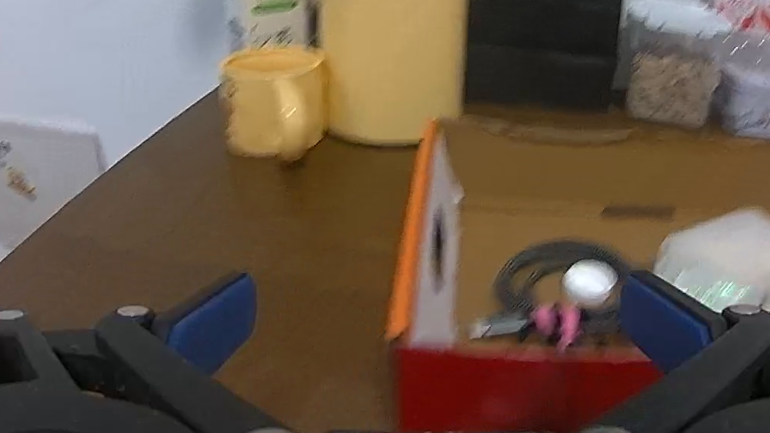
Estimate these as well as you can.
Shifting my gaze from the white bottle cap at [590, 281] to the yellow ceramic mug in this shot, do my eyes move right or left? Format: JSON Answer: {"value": "left"}
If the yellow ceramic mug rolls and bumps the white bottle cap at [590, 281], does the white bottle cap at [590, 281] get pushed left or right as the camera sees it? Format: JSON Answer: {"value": "right"}
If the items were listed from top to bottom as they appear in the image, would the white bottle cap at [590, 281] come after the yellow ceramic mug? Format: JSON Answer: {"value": "yes"}
